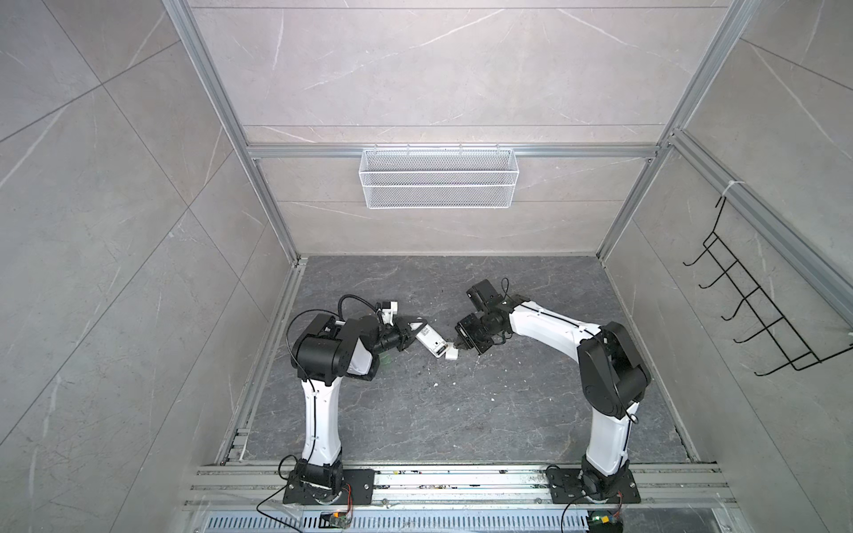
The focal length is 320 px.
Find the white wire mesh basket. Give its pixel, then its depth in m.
(385, 184), 0.955 m
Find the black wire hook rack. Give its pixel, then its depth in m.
(740, 279), 0.730 m
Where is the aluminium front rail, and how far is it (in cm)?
(667, 485), 76.6 cm
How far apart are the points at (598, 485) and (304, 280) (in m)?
1.03
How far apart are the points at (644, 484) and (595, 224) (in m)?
0.80
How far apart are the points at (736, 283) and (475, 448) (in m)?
0.72
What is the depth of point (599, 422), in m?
0.58
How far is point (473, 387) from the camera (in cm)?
90.8
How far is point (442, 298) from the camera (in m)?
1.11
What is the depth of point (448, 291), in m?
1.12
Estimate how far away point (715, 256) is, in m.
0.78
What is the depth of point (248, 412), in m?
0.89
